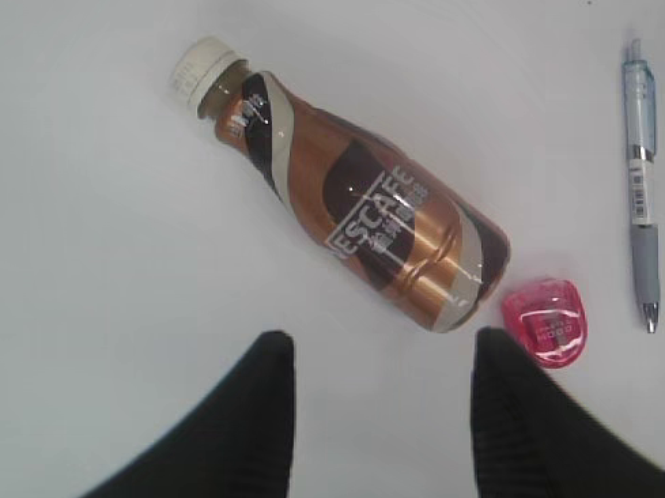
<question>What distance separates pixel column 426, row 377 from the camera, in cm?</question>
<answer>It's 34.1 centimeters away.</answer>
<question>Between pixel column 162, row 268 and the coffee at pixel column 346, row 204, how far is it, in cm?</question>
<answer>About 10.6 centimeters.</answer>
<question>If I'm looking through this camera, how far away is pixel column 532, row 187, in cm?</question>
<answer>I'd estimate 33.6 centimeters.</answer>
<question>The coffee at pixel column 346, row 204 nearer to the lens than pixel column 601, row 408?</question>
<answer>Yes.</answer>
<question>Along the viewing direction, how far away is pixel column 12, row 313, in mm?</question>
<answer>The camera is 329 millimeters from pixel column 12, row 313.</answer>
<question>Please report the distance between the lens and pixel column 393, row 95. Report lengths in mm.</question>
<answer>I'd estimate 329 millimeters.</answer>
